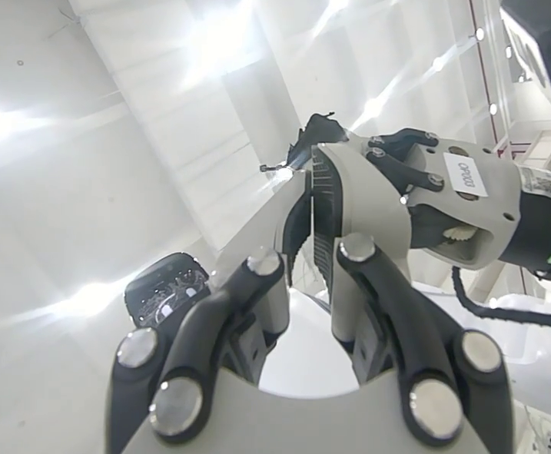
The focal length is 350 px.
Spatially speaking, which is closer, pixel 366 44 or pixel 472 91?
pixel 366 44

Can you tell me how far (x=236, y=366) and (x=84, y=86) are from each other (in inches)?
123.26

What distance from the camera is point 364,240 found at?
10.1 cm

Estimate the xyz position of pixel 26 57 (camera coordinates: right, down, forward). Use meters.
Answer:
(-1.755, -1.228, 2.456)

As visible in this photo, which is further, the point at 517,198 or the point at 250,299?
the point at 517,198

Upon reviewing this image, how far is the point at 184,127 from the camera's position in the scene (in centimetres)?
287.6

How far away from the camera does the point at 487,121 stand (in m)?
5.79

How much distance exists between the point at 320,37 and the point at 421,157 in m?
4.13

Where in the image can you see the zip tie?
(320, 125)

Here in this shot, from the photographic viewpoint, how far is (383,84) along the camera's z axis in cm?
425.0

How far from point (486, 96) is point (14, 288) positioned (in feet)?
22.93

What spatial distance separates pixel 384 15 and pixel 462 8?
77.70 inches

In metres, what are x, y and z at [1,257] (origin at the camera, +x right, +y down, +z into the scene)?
(-1.832, 0.162, 2.621)

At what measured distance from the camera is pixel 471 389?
2.74 inches

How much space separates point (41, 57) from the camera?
2499 mm

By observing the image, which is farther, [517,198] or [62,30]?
[62,30]

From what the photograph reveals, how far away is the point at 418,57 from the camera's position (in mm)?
4608

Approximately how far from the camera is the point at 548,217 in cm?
17.0
